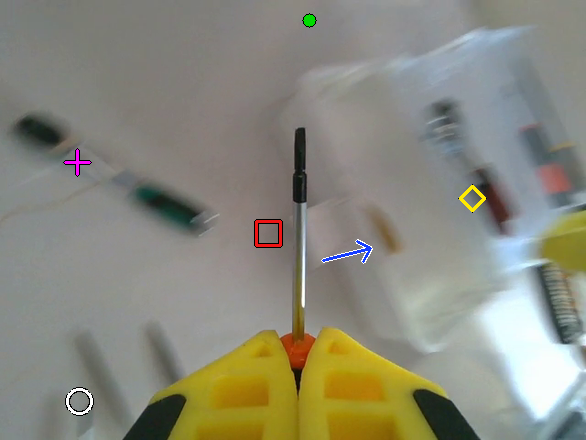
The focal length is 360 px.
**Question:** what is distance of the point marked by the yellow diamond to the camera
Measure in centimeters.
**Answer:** around 36.6 centimeters

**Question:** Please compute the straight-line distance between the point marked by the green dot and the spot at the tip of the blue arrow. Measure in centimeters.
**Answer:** around 28.8 centimeters

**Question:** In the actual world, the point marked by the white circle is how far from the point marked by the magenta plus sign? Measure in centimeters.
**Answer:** around 16.7 centimeters

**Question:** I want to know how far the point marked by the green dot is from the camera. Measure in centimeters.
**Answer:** around 42.1 centimeters

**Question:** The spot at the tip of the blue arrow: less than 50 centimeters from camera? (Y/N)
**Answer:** Y

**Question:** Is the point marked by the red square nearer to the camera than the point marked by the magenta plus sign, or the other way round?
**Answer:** the point marked by the magenta plus sign

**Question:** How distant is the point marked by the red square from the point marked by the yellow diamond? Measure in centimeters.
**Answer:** around 21.2 centimeters

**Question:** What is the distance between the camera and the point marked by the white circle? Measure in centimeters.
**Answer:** around 23.6 centimeters

